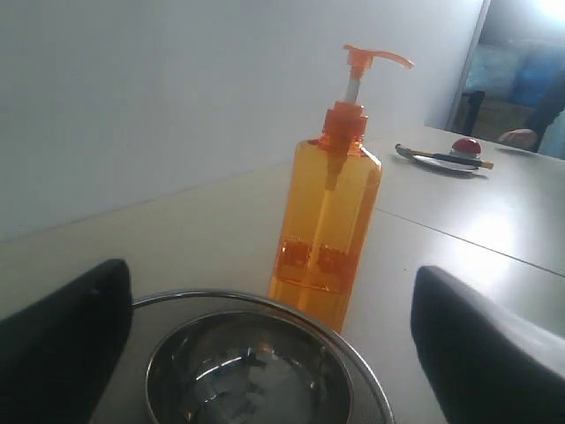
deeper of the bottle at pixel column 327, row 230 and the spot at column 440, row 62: The spot at column 440, row 62
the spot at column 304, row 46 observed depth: 0.90 metres
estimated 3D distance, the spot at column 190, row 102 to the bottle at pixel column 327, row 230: 0.41 metres
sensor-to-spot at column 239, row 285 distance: 0.51 metres
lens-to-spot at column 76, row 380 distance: 0.09 metres
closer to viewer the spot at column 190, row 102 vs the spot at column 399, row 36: The spot at column 190, row 102
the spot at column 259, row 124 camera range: 0.87 metres
